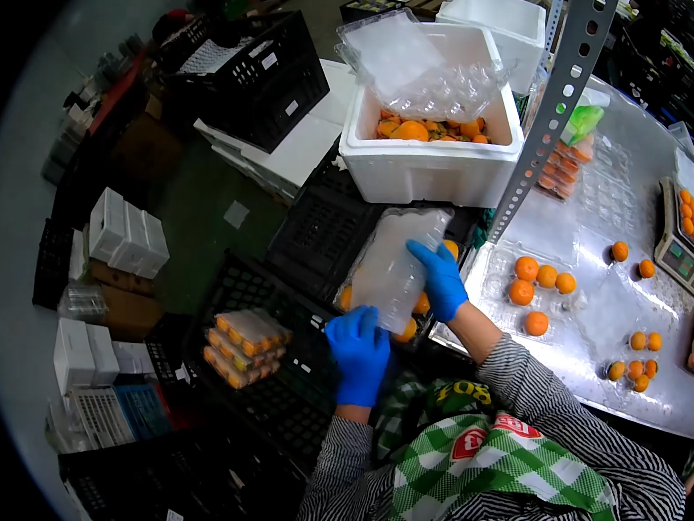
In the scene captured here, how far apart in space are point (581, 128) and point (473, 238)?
34.1 cm

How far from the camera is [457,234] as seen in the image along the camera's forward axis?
530 millimetres

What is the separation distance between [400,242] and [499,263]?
27.5cm

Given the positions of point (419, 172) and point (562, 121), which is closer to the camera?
point (562, 121)

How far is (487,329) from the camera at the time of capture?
314 millimetres

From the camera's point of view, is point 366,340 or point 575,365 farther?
point 575,365

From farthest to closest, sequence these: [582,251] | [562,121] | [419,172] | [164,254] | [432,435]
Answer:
[164,254] → [582,251] → [419,172] → [432,435] → [562,121]

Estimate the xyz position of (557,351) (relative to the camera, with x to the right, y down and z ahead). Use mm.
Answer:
(471, 210, 459)

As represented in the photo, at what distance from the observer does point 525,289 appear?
47.3 cm

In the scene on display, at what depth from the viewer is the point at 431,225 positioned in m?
0.408

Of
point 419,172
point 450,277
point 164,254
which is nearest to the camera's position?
point 450,277

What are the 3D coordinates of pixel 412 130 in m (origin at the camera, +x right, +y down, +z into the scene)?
(0.100, -0.212, 0.398)

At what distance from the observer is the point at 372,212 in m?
0.577

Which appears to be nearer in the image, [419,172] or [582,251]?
[419,172]

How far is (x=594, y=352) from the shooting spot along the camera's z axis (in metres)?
0.421

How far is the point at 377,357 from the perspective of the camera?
36.6cm

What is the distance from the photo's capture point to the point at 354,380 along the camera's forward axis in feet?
1.189

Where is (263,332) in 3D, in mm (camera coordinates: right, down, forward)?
(-230, 191, 706)

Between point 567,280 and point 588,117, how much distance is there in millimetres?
362

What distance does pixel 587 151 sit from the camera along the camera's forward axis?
1.222 feet

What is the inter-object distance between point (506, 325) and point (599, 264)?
0.326 metres

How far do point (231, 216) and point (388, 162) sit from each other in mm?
1681

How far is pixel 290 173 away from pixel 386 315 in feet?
2.678
